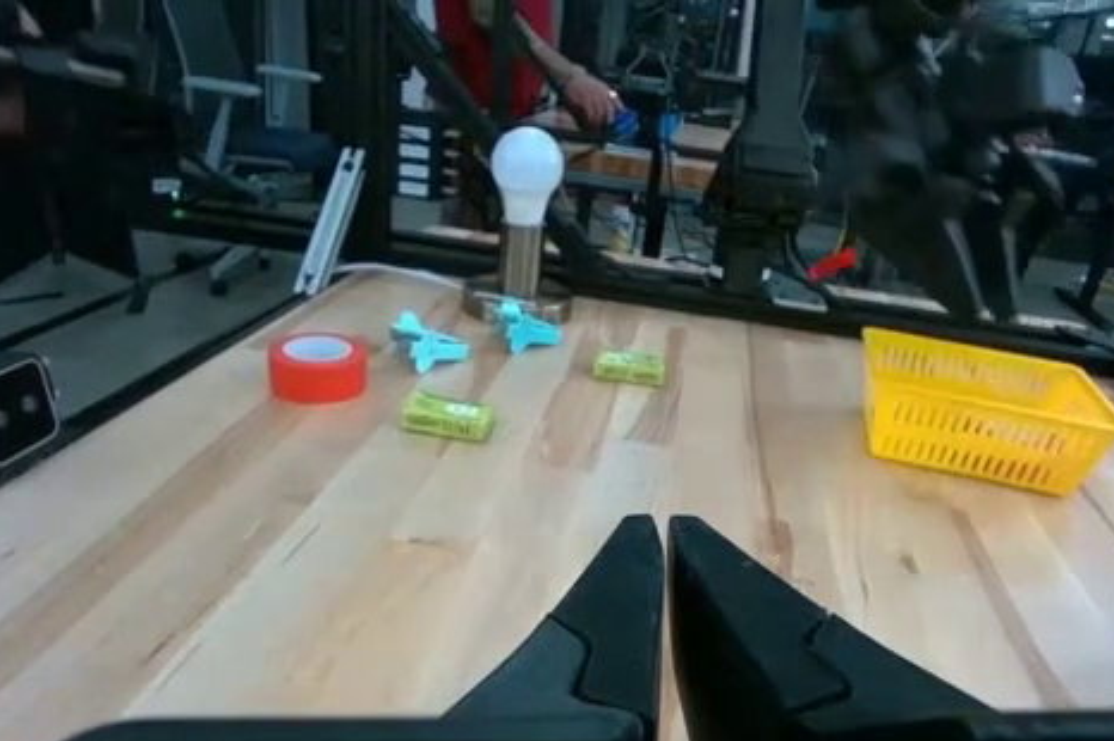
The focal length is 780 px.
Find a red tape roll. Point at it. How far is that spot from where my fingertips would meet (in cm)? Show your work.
Where the fingertips would meet: pixel (677, 557), depth: about 10.9 cm
Red tape roll: pixel (316, 362), depth: about 48.2 cm
Forward = object depth - fingertip depth = 48.2 - 10.9 = 37.3 cm
Right of the fingertips: about -18.7 cm
Down from the fingertips: about -5.7 cm
Straight-line distance = sqrt(forward^2 + right^2 + down^2) = sqrt(37.3^2 + (-18.7)^2 + (-5.7)^2) = 42.1 cm
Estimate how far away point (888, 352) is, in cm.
56.1
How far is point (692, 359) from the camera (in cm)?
63.0
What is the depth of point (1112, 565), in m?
0.423
